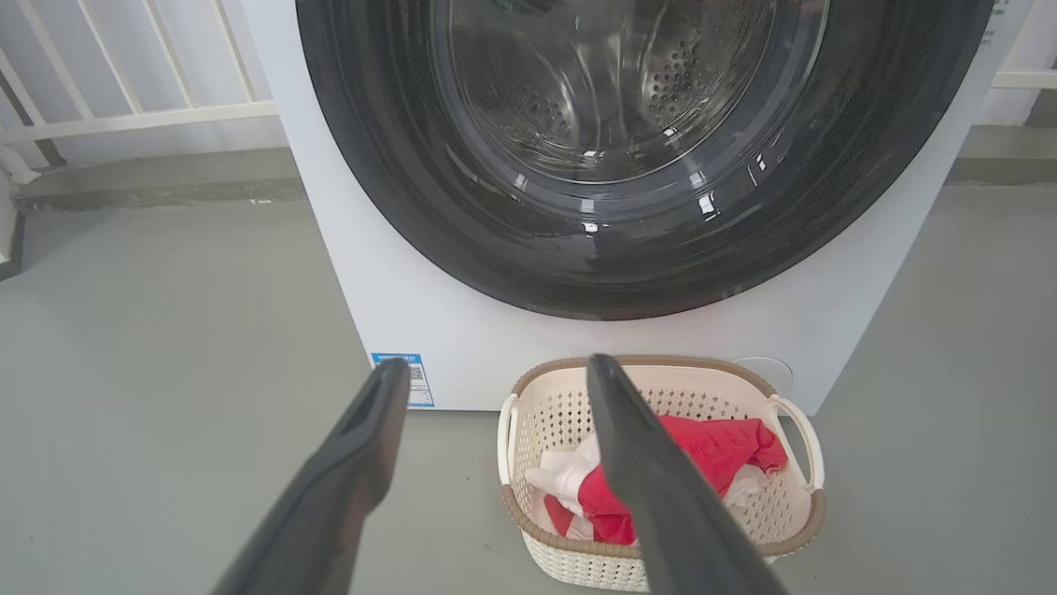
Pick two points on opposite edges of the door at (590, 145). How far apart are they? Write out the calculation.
Physical span ≈ 47.6 cm
Endpoints: (338, 145), (923, 145)
Span in pixels = 923 - 338 = 585 px
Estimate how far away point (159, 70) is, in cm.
123.5
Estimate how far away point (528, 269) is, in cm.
46.3
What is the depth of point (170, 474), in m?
0.679
